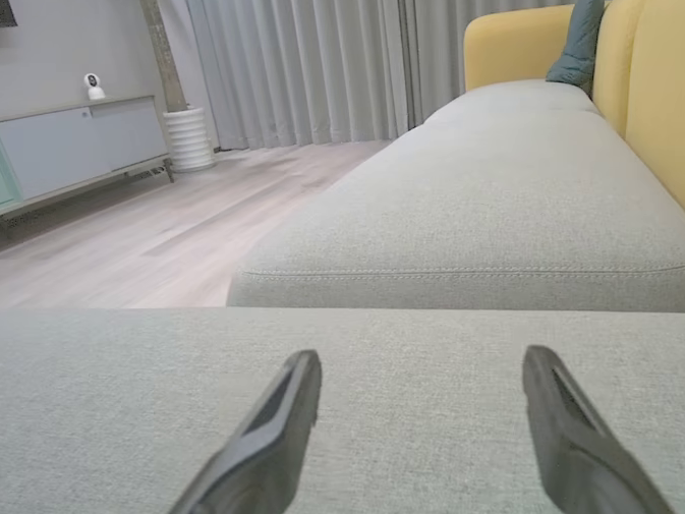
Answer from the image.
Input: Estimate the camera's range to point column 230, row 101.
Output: About 412 centimetres
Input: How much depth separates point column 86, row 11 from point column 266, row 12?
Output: About 63 centimetres
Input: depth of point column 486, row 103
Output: About 173 centimetres
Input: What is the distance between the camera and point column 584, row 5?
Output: About 200 centimetres
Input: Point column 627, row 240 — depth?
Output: About 48 centimetres
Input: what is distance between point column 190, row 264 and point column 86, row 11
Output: About 220 centimetres
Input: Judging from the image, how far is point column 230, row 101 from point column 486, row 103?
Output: About 280 centimetres
